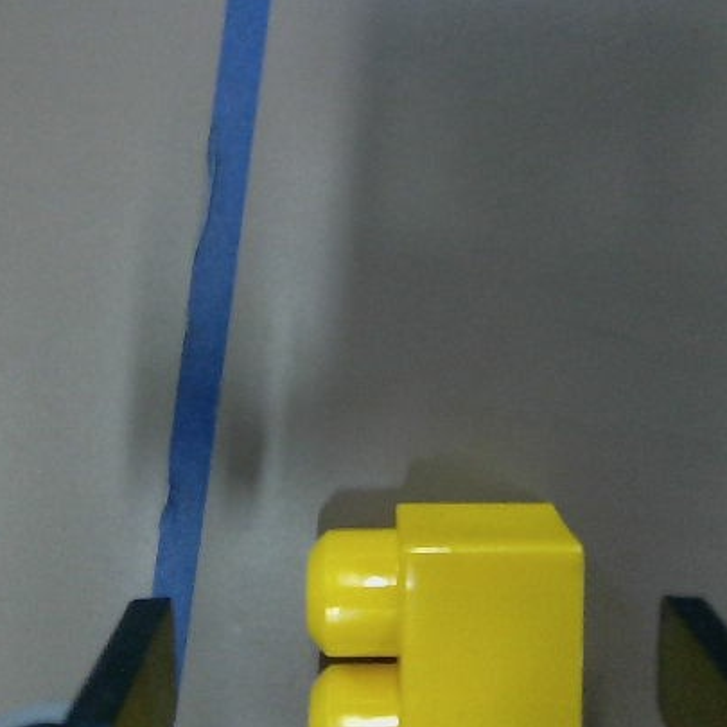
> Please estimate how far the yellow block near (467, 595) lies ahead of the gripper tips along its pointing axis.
1.0 cm
